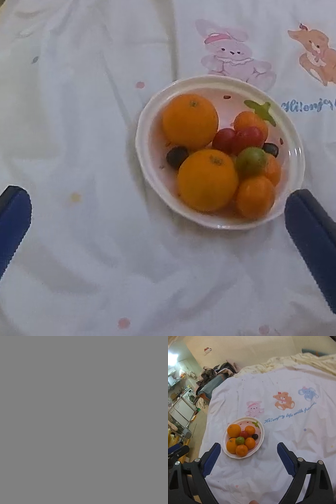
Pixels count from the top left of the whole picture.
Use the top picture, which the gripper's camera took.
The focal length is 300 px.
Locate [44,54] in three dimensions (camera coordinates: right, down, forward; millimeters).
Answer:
(-153, -135, 330)

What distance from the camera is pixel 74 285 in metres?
0.243

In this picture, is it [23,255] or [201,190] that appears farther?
[201,190]

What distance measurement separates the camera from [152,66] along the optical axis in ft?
1.255

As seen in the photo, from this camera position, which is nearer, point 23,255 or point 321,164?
point 23,255

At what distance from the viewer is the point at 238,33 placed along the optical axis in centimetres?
44.4

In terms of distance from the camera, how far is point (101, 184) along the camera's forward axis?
297 mm

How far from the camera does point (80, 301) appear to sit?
237 millimetres

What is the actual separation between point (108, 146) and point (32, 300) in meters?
0.177

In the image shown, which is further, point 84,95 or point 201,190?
point 84,95

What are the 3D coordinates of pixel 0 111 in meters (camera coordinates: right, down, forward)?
(-0.196, -0.058, 0.310)

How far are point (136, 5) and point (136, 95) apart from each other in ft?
0.619

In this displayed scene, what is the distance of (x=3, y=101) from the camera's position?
1.032 feet

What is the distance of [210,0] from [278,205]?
0.381 m

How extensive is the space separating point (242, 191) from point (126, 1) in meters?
0.358

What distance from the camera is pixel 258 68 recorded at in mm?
413

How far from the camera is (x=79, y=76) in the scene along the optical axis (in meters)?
0.347
